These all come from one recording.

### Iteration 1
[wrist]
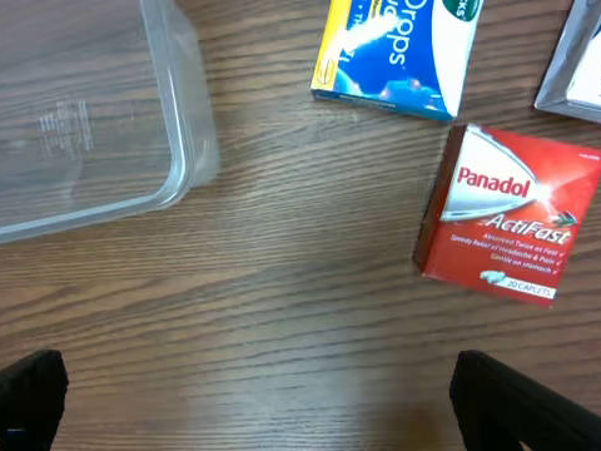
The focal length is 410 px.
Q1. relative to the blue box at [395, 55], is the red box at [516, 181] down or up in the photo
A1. down

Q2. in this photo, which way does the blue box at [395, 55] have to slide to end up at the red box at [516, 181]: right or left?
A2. right

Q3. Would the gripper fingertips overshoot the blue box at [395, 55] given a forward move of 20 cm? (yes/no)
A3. yes


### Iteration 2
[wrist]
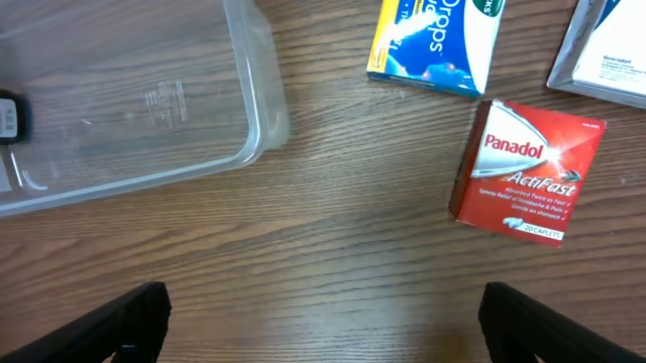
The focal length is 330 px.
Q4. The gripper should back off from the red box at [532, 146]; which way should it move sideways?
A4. left

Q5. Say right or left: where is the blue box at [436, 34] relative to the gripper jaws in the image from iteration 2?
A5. right

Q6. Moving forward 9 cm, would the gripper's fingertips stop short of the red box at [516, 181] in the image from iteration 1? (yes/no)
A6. yes

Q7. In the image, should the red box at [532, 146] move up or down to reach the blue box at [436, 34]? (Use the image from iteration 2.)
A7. up

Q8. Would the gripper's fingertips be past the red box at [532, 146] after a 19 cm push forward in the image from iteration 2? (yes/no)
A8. yes

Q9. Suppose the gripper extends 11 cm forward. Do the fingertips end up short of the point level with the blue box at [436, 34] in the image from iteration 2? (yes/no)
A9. yes

